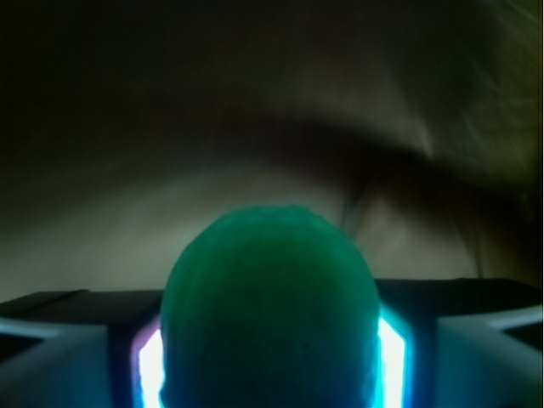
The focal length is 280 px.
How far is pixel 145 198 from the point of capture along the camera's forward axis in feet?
0.279

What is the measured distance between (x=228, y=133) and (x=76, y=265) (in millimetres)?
62

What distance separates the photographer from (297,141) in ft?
0.281

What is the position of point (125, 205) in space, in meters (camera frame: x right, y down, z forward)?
(-0.040, -0.001, 0.084)

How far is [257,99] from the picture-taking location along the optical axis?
0.082 m

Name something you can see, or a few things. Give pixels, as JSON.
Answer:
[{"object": "green ball", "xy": [269, 310]}]

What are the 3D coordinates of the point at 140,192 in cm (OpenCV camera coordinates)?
(-3.6, -0.5, 8.5)

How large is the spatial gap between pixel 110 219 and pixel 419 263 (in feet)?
0.324

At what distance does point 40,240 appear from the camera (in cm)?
8.0

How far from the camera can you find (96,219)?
83mm

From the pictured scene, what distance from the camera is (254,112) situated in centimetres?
8.3

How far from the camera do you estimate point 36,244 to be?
0.080 meters

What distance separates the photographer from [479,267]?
0.297ft

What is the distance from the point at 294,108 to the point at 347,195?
0.031m

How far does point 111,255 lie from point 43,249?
2.0 centimetres
